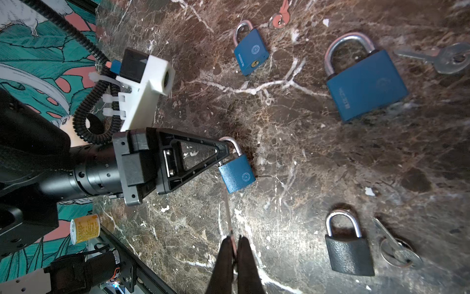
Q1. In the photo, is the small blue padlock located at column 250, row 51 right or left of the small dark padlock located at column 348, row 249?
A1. Left

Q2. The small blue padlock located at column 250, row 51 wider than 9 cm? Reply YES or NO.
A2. NO

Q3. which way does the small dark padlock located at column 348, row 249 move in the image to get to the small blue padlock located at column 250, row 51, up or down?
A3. Up

